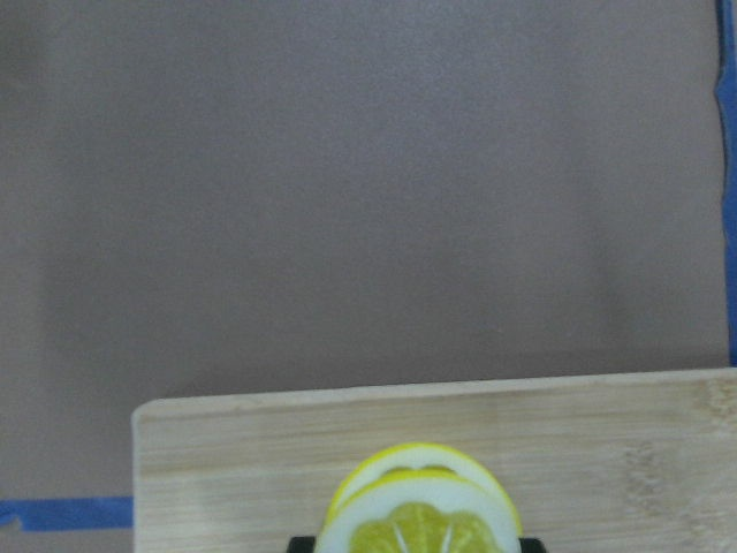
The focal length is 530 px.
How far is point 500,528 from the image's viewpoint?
0.135 meters

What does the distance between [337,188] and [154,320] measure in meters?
0.077

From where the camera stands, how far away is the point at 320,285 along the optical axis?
184mm

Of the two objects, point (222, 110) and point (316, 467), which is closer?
point (316, 467)

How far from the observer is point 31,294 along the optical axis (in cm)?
17.8

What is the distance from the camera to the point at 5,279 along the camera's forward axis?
178 mm

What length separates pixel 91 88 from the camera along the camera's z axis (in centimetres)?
18.4

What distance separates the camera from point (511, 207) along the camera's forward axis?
18.9cm

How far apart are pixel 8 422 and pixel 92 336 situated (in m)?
0.038

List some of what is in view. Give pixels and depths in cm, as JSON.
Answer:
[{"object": "lemon", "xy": [419, 525], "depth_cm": 13.0}]

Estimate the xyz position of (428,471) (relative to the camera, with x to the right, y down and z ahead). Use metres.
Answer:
(0.016, 0.052, 0.142)

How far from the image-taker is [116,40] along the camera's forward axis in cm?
18.6

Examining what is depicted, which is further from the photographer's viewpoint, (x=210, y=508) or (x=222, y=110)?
(x=222, y=110)

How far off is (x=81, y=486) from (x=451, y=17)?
206 millimetres

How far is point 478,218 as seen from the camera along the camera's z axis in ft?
0.618

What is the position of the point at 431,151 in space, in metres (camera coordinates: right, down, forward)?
(0.022, -0.044, 0.189)

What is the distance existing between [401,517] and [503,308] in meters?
0.083
